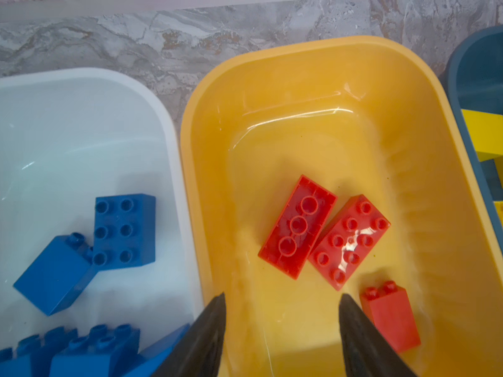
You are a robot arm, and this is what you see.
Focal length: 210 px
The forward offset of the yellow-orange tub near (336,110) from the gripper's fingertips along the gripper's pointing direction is 0.136 meters.
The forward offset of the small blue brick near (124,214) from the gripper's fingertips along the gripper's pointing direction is 0.065 meters.
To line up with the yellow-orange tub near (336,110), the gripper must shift right.
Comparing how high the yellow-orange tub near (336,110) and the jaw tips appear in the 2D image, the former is higher.
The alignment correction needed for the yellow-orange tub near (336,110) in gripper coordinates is 0.051 meters to the right and 0.058 meters up.
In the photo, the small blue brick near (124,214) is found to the left of the gripper.
